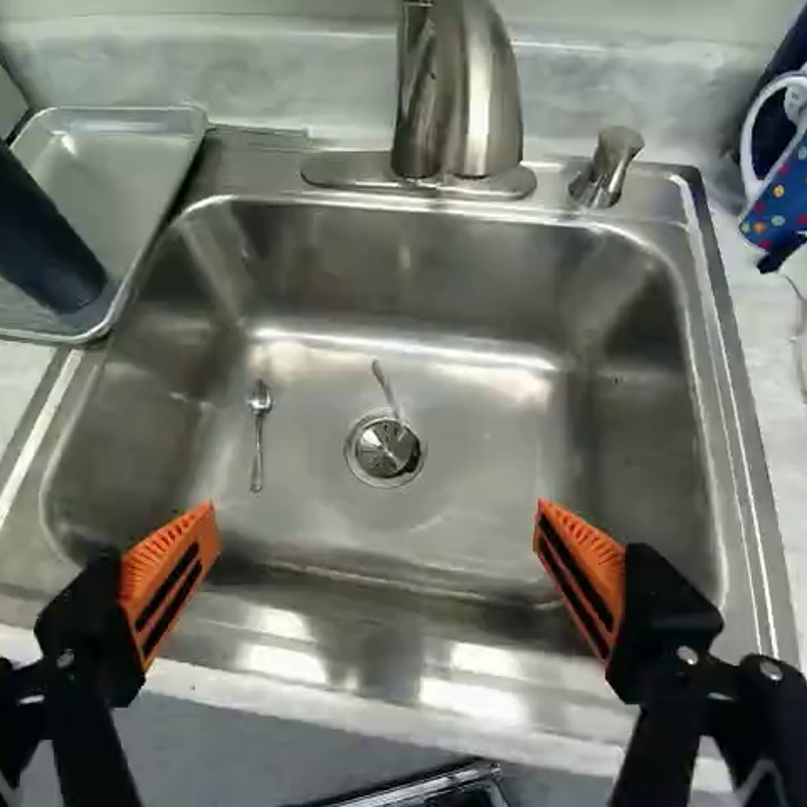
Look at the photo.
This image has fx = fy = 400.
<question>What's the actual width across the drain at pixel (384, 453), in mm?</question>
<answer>109 millimetres</answer>
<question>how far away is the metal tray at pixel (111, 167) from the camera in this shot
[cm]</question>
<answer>48.6 centimetres</answer>
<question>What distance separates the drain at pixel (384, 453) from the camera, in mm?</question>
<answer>565 millimetres</answer>
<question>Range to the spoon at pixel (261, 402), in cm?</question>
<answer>57.9 centimetres</answer>
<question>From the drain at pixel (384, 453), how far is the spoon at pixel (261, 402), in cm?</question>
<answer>19.0 centimetres</answer>
